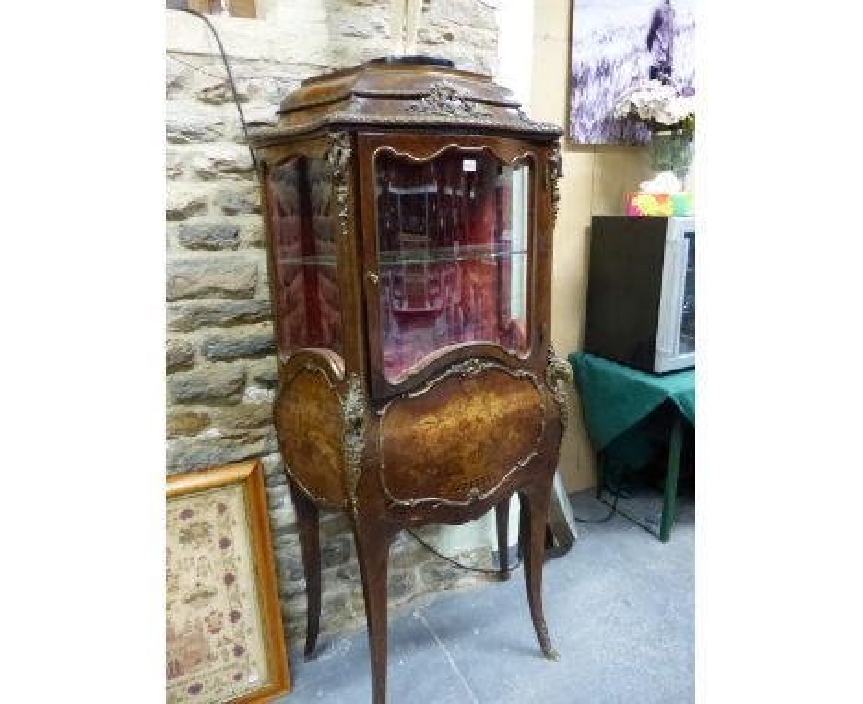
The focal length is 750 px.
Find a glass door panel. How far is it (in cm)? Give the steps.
Location: (450, 255)
Endpoints: (443, 347), (460, 150)
Span in the image = sqrt((460 - 443)^2 + (347 - 150)^2) = 198 px
Physical span: about 52.0 cm
Distance = focal length * physical span / span in the image = 750 * 52.0 / 198 = 197.0 cm
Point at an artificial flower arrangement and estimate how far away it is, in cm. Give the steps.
Location: (664, 133)
Endpoints: (653, 80), (675, 212)
Span in the image = sqrt((675 - 653)^2 + (212 - 80)^2) = 134 px
Physical span: about 49.7 cm
Distance = focal length * physical span / span in the image = 750 * 49.7 / 134 = 278.2 cm
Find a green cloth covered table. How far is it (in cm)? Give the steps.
Location: (629, 411)
Endpoints: (585, 352), (670, 535)
Span in the image = sqrt((670 - 585)^2 + (535 - 352)^2) = 202 px
Physical span: about 76.9 cm
Distance = focal length * physical span / span in the image = 750 * 76.9 / 202 = 285.5 cm
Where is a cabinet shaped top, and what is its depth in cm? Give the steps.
Location: (399, 102)
Endpoints: (255, 131), (557, 128)
Span in the image = sqrt((557 - 255)^2 + (131 - 128)^2) = 302 px
Physical span: about 69.1 cm
Distance = focal length * physical span / span in the image = 750 * 69.1 / 302 = 171.6 cm
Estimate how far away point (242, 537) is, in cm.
211.4
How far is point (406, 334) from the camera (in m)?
1.908
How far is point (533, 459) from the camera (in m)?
2.031
